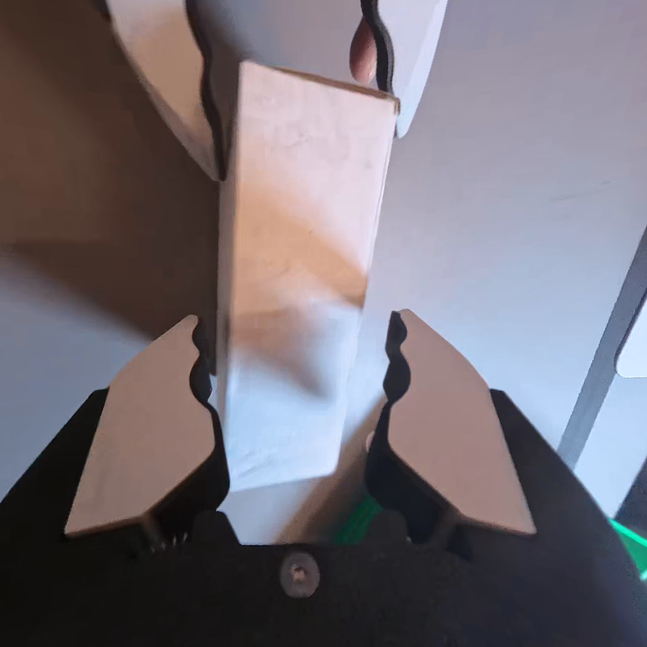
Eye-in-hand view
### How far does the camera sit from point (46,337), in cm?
Its depth is about 18.9 cm.

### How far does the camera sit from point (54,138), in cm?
Its depth is about 16.6 cm.

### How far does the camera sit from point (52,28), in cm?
Its depth is about 15.5 cm.

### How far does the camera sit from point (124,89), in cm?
Its depth is about 17.1 cm.

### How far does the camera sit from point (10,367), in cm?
Its depth is about 18.6 cm.

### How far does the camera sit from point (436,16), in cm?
Its depth is about 11.1 cm.

